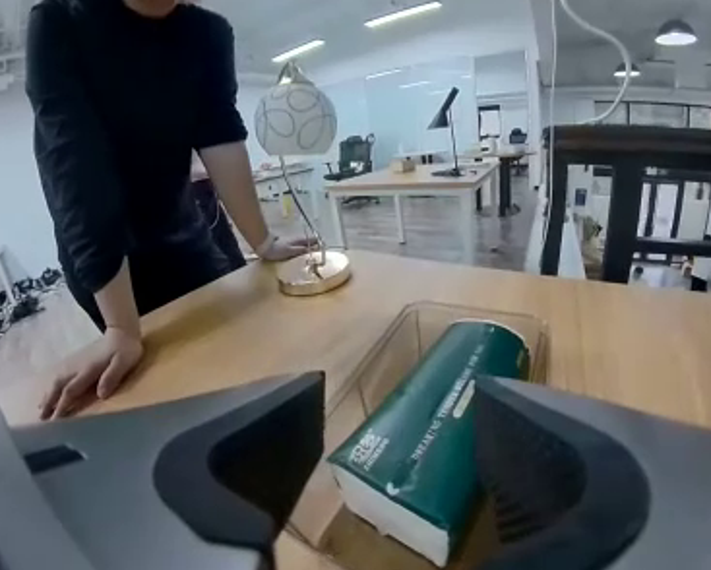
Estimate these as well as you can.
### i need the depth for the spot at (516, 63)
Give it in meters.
about 3.289 meters

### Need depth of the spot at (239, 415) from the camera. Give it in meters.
about 0.072 meters

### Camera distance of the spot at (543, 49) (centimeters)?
about 247.9 centimeters

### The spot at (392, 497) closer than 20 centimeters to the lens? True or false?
true

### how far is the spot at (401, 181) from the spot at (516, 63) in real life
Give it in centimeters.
about 387.4 centimeters

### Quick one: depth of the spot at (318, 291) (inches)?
about 21.6 inches

